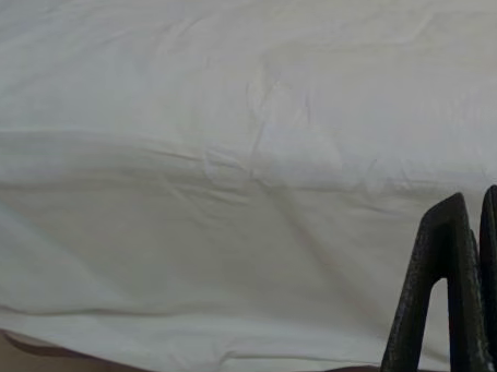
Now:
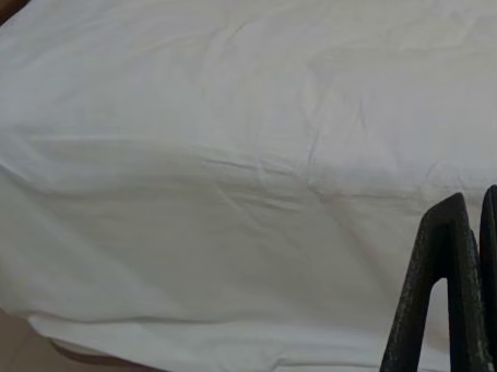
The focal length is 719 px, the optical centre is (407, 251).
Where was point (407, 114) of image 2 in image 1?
[354, 107]
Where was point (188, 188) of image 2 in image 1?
[134, 179]
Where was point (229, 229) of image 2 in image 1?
[177, 221]
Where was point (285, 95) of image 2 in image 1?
[233, 88]
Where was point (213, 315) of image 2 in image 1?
[164, 308]
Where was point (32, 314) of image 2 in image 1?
out of view
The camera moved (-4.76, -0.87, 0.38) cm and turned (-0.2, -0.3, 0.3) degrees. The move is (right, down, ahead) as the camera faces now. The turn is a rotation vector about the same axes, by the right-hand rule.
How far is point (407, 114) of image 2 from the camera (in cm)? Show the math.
Same point in image 1: (354, 107)
Lens distortion: small
With the camera's turn undone = (354, 107) rotated by (0.2, 0.3, -0.3) degrees = (357, 105)
Shift in x = 357 - 407 = -50 px
Pixels from centre = 357 - 407 = -50 px
Depth = (focal length * move right - pixels from centre * move ahead) / shift = (719 * (-4.76) - (-50) * 0.38) / (-50) = (-3422.44 - (-19)) / (-50) = -3403.44 / (-50) = 68.1 cm
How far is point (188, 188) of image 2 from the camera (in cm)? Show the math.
Same point in image 1: (134, 179)
Lens distortion: small
With the camera's turn undone = (134, 179) rotated by (0.2, 0.3, -0.3) degrees = (138, 178)
Shift in x = 138 - 188 = -50 px
Pixels from centre = 138 - 407 = -269 px
Depth = (focal length * move right - pixels from centre * move ahead) / shift = (719 * (-4.76) - (-269) * 0.38) / (-50) = (-3422.44 - (-102.22)) / (-50) = -3320.22 / (-50) = 66.4 cm
